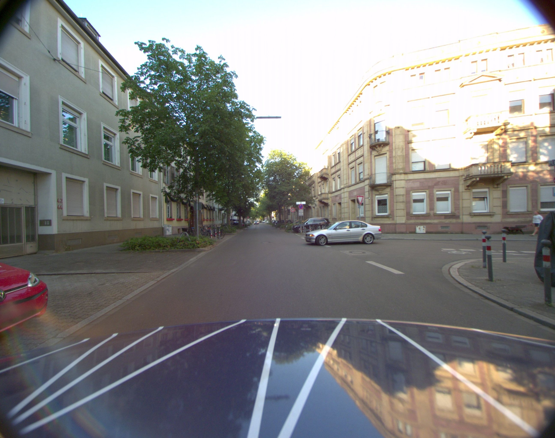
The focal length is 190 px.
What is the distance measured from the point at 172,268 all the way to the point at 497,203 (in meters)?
21.7

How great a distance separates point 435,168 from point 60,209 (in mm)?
24174

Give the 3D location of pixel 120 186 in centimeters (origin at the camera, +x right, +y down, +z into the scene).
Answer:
(-1084, -240, 1338)

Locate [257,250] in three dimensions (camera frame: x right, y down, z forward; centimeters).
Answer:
(-116, 159, 1063)

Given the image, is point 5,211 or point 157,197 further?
point 157,197

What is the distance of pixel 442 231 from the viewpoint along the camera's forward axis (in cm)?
1556

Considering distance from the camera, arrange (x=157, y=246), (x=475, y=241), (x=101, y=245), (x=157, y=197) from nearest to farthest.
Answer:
(x=157, y=246), (x=101, y=245), (x=475, y=241), (x=157, y=197)

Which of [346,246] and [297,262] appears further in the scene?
[346,246]

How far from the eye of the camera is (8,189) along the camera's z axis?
7885 mm

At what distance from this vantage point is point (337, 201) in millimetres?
25939

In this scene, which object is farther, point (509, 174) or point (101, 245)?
point (509, 174)

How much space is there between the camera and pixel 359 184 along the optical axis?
20080mm

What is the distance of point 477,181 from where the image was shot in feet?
46.1

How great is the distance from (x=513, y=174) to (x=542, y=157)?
202cm

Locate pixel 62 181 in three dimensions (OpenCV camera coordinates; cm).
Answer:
(-1044, -194, 940)

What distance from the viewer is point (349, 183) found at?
73.8 ft

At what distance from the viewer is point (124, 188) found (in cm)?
1379

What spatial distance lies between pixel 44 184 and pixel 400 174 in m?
22.1

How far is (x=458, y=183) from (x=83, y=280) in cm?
2255

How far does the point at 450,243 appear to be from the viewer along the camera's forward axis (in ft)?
37.5

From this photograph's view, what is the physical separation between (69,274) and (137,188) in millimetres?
10844

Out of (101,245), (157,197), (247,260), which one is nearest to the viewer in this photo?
(247,260)

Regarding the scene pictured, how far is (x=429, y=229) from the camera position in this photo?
623 inches
